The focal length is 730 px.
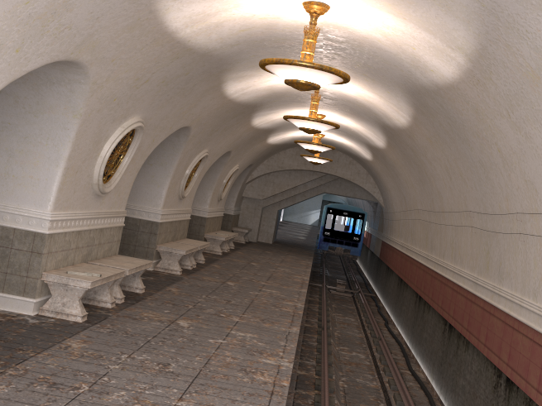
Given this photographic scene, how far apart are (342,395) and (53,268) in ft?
17.7

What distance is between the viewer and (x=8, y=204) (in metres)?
8.81

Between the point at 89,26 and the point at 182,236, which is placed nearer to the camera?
the point at 89,26

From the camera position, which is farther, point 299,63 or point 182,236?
point 182,236

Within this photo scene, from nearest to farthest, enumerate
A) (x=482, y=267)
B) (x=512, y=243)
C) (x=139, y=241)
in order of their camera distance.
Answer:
(x=512, y=243)
(x=482, y=267)
(x=139, y=241)

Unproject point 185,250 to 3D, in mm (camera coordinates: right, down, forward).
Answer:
(-1716, 947, 14895)

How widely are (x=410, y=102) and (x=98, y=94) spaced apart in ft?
15.7

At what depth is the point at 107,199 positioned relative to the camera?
1094 centimetres

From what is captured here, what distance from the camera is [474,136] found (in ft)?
29.9

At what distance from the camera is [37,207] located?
28.9 feet

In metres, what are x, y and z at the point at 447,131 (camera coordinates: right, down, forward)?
(2.53, -1.02, 10.45)

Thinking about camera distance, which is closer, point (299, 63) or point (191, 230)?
point (299, 63)

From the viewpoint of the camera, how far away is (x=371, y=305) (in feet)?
77.7

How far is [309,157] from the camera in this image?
2205 centimetres

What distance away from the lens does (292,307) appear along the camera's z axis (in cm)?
1309

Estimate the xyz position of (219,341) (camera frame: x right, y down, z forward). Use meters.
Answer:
(-0.63, 1.70, 9.15)

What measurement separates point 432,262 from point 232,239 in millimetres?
9791

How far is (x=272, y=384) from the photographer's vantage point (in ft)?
24.6

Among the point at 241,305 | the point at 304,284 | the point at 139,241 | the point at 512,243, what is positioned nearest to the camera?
the point at 512,243

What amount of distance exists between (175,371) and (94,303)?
3099 mm

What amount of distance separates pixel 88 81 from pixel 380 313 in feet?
50.5

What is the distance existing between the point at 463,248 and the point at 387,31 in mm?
5053

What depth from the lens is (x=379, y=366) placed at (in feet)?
47.4
